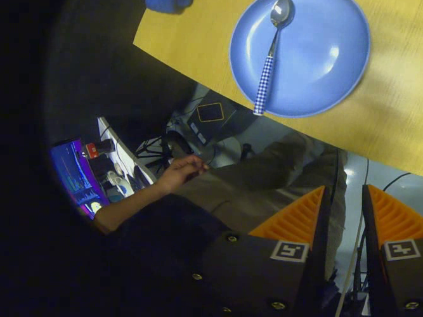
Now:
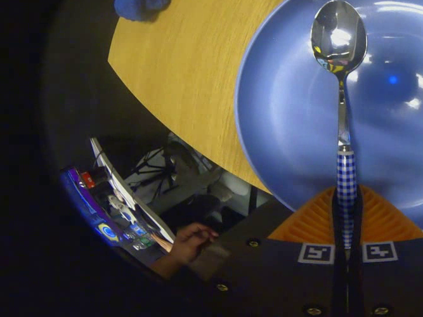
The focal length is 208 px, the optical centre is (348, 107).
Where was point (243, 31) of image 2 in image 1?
[236, 18]
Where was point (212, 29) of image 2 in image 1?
[220, 18]
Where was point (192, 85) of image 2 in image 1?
[206, 47]
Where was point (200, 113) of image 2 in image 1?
[209, 61]
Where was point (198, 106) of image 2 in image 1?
[209, 57]
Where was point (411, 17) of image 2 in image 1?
[307, 5]
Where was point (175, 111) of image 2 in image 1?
[193, 63]
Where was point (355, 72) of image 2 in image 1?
[282, 31]
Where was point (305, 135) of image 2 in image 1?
[260, 61]
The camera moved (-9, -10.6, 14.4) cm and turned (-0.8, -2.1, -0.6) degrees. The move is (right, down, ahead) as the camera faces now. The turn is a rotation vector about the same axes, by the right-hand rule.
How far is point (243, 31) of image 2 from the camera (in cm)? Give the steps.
In image 1: (236, 18)
Lens distortion: too large to triangulate
Depth ~ 14.7 cm
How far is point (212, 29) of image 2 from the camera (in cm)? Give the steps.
In image 1: (220, 18)
Lens distortion: too large to triangulate
Depth ~ 15.2 cm
